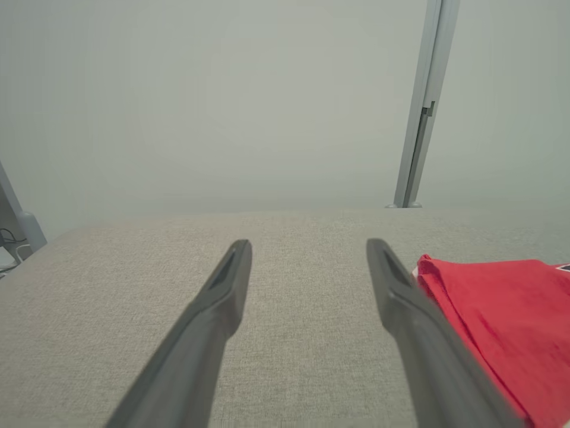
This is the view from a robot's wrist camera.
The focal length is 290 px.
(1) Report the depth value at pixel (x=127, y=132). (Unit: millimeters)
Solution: 726
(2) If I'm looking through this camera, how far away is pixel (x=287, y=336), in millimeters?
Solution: 242
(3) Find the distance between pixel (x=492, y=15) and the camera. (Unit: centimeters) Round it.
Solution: 60
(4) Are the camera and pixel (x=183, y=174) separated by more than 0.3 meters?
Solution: yes
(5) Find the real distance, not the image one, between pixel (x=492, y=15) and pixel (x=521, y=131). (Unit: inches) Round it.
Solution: 11
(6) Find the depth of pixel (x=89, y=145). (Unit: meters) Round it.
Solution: 0.74
